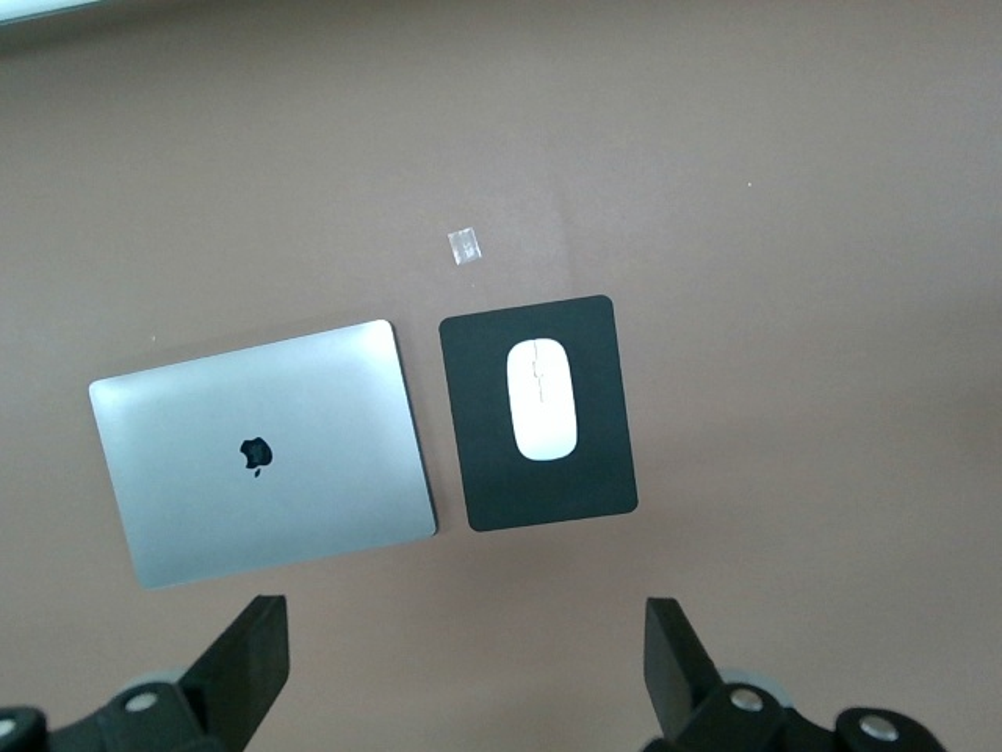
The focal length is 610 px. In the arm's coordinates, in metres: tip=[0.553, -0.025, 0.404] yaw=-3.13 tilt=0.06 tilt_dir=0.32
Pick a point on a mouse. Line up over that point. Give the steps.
Mouse: pixel (540, 390)
Spot straight below the gripper: (521, 402)
Gap right in the image ≈ 0.018 m
Gap up in the image ≈ 0.011 m
Image right, in the arm's axes = (cos(yaw), sin(yaw)) = (cos(-3.13), sin(-3.13)) = (-1.000, -0.012)
Image up, in the arm's axes = (-sin(yaw), cos(yaw)) = (0.012, -1.000)
Move = gap right * image right + gap up * image up = 0.018 * (-1.000, -0.012) + 0.011 * (0.012, -1.000) = (-0.018, -0.011) m
New position = tip + move = (0.553, -0.025) + (-0.018, -0.011) = (0.535, -0.036) m
Length of the move = sqrt((-0.018)^2 + (-0.011)^2) = 0.021 m
Already lined up (within 0.02 m)? 0.021 >= 0.02, so no
